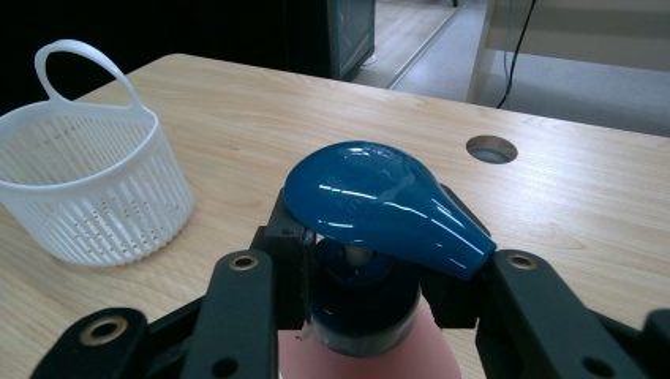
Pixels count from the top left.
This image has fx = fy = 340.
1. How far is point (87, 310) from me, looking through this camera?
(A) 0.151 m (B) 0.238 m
(B) 0.238 m
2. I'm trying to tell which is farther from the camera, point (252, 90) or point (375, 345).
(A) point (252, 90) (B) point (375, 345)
(A) point (252, 90)
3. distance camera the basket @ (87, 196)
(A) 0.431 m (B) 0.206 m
(B) 0.206 m
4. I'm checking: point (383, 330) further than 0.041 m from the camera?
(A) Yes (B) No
(A) Yes
